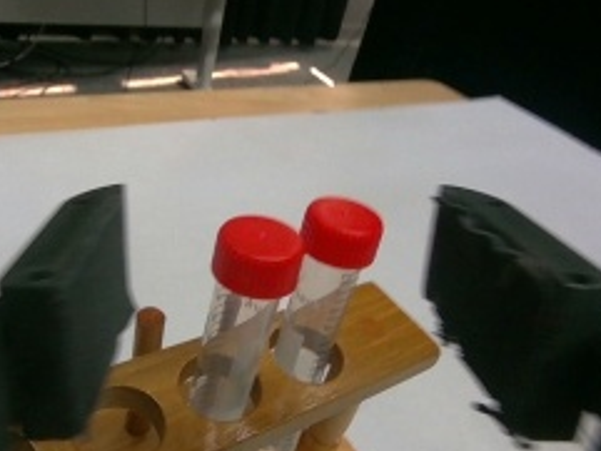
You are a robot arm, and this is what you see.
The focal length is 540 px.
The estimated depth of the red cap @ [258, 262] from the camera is 9.6 cm.
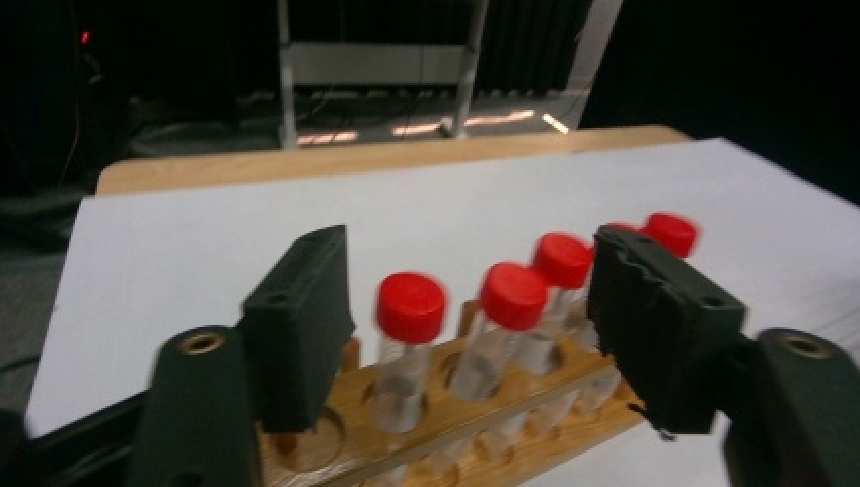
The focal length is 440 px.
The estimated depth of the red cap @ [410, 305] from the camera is 12.1 cm.
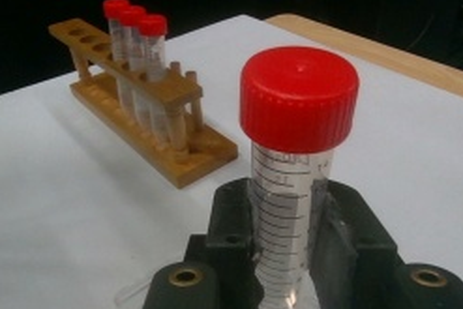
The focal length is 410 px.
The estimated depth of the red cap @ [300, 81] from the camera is 5.6 cm.
